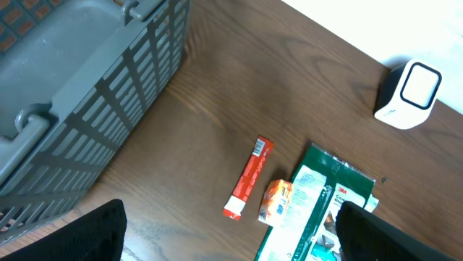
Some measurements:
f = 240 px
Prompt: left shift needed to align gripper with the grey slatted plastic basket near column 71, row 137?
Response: yes

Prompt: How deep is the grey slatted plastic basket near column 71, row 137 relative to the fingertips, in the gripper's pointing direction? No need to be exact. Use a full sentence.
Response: Along the tool axis, the grey slatted plastic basket near column 71, row 137 sits beyond the tool tip by 112 millimetres.

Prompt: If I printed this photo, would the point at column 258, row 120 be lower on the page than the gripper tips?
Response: No.

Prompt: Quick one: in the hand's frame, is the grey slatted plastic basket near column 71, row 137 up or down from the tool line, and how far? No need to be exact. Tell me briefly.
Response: You'd move 24 millimetres down.

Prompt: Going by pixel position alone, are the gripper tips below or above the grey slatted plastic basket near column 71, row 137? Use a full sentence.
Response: In the image, the gripper tips are below the grey slatted plastic basket near column 71, row 137.

